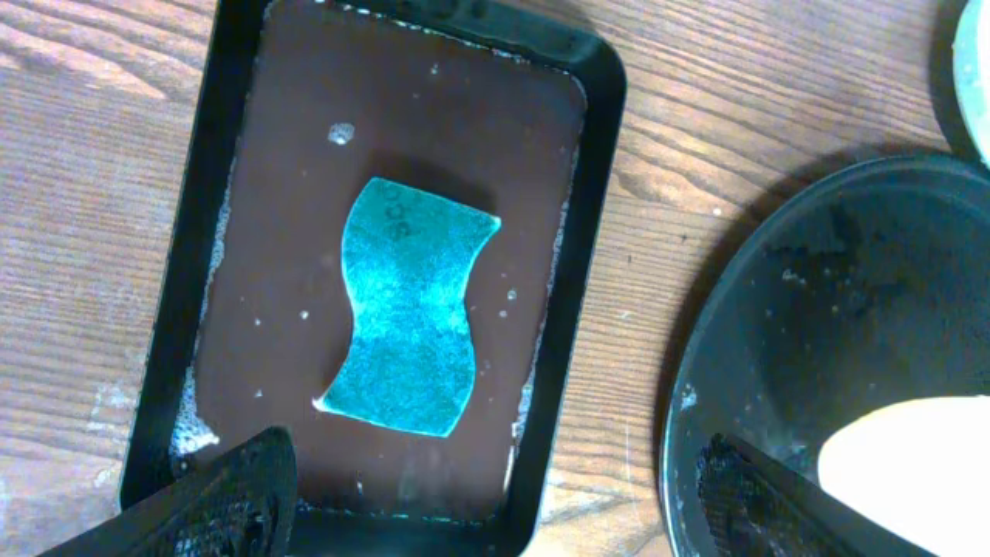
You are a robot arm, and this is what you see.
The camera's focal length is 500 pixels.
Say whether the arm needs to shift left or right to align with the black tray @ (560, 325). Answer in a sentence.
It's right for the black tray @ (560, 325).
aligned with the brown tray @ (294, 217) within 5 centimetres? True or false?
false
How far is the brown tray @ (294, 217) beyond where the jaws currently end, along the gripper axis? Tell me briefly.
17.1 centimetres or so.
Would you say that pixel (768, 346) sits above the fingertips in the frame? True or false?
True.
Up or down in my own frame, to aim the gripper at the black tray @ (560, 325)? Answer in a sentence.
Go down.
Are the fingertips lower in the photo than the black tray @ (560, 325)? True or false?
True.
